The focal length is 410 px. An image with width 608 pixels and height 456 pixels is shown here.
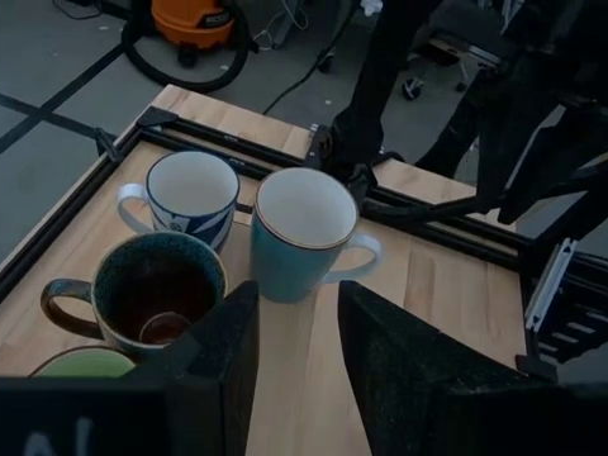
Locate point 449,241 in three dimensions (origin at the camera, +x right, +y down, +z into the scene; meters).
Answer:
(0.251, 0.023, 0.739)

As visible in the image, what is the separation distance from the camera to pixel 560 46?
23.4 cm

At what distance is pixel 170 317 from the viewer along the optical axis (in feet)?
1.242

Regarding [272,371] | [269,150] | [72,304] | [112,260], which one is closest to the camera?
[112,260]

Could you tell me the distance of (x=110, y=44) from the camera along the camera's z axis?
7.632 feet

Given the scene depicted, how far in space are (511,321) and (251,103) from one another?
1.903 meters

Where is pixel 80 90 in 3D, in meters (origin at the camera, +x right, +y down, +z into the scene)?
(-1.148, -0.707, 2.007)

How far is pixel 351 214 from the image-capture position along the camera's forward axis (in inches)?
14.82

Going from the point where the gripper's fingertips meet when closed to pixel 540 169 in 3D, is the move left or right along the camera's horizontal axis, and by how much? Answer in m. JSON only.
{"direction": "right", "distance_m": 0.145}

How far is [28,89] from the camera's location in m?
1.930

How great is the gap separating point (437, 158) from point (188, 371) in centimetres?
201.4

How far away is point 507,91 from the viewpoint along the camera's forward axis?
0.242 metres

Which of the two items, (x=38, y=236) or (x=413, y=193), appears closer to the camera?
(x=38, y=236)

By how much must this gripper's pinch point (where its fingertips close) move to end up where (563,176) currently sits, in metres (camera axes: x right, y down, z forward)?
(0.156, -0.051, 0.151)

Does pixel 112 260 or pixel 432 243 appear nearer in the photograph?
pixel 112 260

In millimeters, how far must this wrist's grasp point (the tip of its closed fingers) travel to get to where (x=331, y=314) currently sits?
513

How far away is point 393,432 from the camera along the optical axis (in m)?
0.075

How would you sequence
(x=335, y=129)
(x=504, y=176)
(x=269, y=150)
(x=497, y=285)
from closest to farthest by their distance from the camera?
(x=504, y=176) → (x=335, y=129) → (x=497, y=285) → (x=269, y=150)

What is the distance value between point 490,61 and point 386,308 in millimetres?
214

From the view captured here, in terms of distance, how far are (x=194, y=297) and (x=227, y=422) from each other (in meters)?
0.313

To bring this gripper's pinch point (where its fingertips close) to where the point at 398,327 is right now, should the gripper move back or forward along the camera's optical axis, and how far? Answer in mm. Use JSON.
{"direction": "back", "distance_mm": 31}

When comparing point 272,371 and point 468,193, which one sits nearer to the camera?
point 272,371

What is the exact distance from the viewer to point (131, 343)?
263 mm

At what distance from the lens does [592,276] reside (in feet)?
2.474

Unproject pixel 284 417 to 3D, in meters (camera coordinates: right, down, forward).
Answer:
(-0.018, 0.171, 0.368)

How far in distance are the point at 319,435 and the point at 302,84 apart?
227.2cm

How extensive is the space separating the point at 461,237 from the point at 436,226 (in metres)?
0.047
